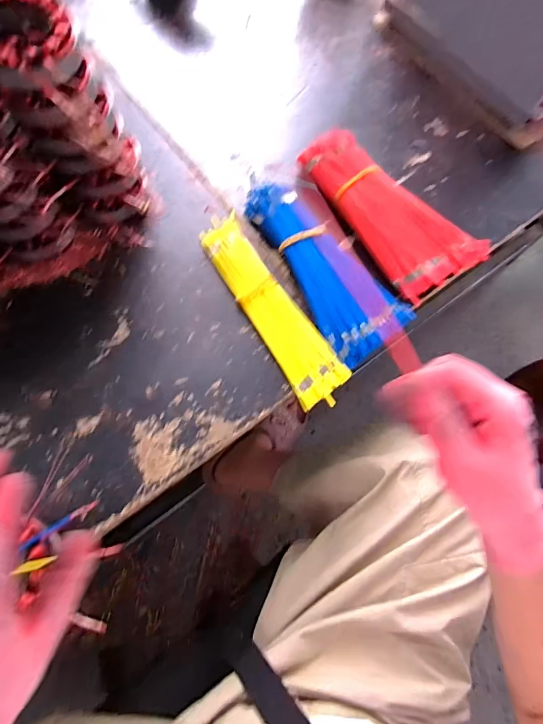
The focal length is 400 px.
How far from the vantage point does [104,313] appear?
44.1 centimetres

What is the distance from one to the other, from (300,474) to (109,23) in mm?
746

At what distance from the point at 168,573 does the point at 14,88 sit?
848 millimetres

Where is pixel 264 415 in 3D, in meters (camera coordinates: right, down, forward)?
(-0.008, 0.055, 0.414)

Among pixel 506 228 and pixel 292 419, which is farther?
pixel 292 419

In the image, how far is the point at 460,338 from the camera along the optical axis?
1.106 meters

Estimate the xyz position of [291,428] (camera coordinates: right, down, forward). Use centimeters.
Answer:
(3.7, 12.8, 76.2)

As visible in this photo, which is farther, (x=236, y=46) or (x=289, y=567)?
(x=236, y=46)

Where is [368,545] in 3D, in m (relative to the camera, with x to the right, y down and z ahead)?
(0.110, 0.207, 0.450)

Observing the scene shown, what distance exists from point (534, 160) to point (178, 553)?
0.967 m

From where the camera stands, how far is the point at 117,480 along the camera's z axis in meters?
0.374

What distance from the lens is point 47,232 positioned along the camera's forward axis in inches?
17.16

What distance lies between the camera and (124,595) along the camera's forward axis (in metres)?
0.816

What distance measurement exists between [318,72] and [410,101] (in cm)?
15.7

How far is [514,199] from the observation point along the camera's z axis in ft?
1.882

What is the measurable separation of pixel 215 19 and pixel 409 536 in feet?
2.666

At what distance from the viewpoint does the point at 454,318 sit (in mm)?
1075

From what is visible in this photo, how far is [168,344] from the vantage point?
1.422 feet

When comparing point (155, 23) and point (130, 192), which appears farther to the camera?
point (155, 23)

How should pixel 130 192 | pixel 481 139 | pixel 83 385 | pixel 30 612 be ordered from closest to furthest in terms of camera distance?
pixel 30 612 < pixel 83 385 < pixel 130 192 < pixel 481 139

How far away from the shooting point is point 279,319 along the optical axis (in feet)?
1.456

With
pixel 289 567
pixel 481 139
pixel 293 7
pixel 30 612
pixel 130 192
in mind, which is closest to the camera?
pixel 30 612

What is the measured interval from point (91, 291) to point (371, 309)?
31.9 centimetres
